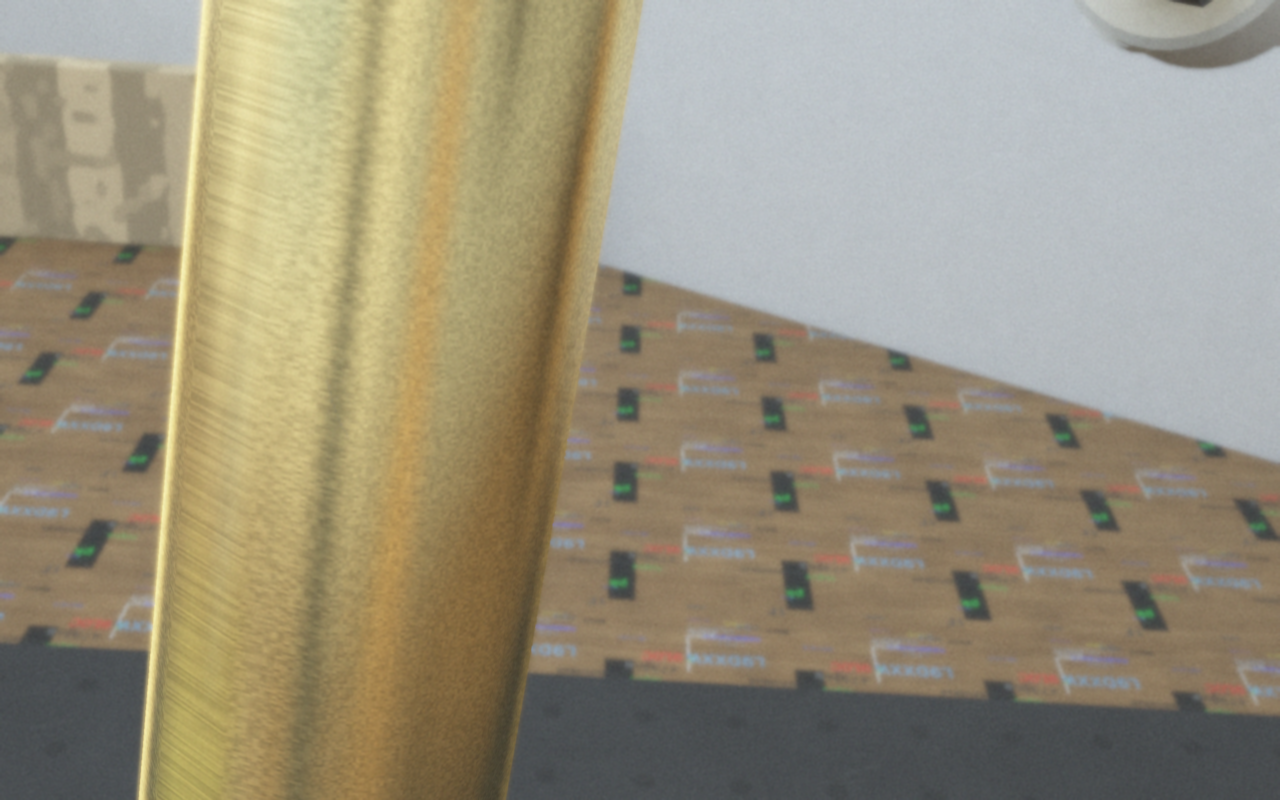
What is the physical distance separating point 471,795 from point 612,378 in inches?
94.62

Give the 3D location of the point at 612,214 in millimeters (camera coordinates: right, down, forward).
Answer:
(-53, -361, 2941)

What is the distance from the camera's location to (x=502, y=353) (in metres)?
0.16

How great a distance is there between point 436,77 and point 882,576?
2.02 metres

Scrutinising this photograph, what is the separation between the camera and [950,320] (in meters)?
2.67

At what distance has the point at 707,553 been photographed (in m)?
2.14

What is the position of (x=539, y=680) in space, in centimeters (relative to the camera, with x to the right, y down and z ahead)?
(-5.0, 13.9, 75.0)

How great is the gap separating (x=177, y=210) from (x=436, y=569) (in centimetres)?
289.3

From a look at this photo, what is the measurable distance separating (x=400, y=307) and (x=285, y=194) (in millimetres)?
16

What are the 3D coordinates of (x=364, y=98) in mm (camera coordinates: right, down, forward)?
(-26, -29, 144)

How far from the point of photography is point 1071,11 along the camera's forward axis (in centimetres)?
235.5

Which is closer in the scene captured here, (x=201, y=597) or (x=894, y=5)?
(x=201, y=597)

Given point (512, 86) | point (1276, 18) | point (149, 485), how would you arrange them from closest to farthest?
point (512, 86)
point (1276, 18)
point (149, 485)

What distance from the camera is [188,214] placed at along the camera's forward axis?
0.536 feet

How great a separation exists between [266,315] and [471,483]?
28 mm

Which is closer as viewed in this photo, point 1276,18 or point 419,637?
point 419,637

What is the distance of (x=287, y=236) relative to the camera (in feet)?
0.49

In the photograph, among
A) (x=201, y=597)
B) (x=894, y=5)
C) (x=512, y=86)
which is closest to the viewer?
(x=512, y=86)

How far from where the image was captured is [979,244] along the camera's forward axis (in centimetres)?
258.4

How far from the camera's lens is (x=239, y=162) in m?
0.15

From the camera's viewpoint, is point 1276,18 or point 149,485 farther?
point 149,485

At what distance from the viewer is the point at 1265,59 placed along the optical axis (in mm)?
2242

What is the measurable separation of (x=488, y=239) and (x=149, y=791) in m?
0.08
